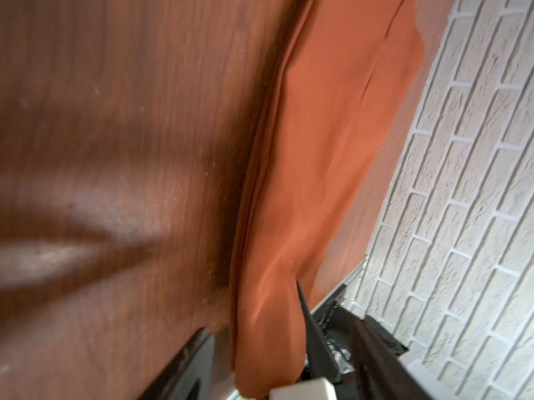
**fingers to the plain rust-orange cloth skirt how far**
It's 0.179 meters.

